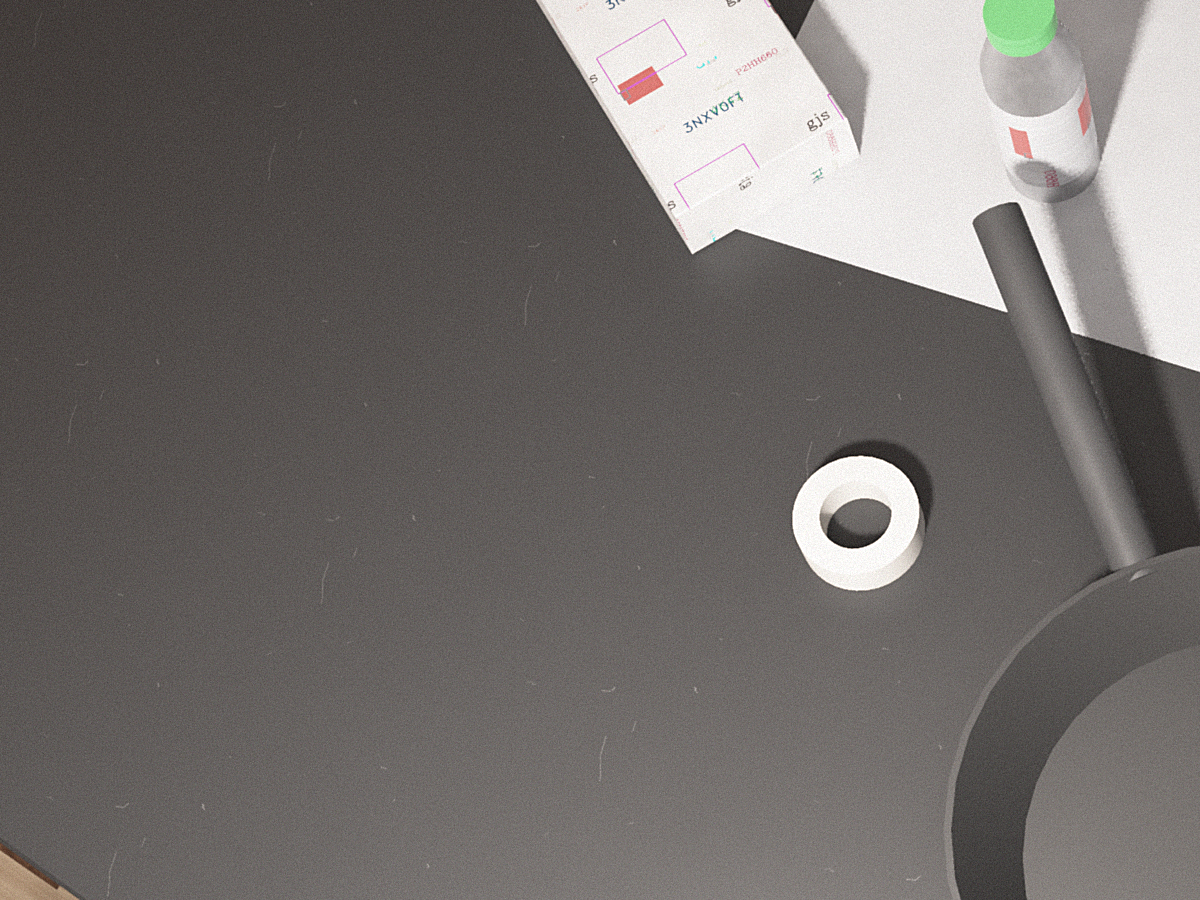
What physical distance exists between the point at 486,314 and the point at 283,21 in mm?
207

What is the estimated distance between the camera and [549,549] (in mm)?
1388

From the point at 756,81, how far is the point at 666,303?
110 mm

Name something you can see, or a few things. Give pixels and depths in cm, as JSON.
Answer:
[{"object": "bottle", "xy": [1038, 100], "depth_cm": 131.5}]

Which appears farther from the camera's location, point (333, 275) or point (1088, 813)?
point (333, 275)

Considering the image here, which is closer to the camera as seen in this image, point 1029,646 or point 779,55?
point 1029,646

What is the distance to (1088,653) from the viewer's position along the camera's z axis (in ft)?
4.210

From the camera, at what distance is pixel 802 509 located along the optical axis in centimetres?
134.5

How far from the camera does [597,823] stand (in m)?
1.329

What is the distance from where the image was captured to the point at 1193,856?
4.125ft

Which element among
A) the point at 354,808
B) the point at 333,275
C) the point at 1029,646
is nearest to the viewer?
the point at 1029,646

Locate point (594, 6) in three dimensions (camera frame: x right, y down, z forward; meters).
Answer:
(-0.003, -0.209, 1.454)

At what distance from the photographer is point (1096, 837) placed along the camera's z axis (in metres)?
1.270

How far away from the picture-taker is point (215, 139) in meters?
1.522

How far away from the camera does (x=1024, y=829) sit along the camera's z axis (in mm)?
1278

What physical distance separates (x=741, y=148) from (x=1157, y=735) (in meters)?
0.329

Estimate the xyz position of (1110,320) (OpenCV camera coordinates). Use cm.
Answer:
(22.6, -5.7, 136.6)

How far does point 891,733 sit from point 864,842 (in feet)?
0.161
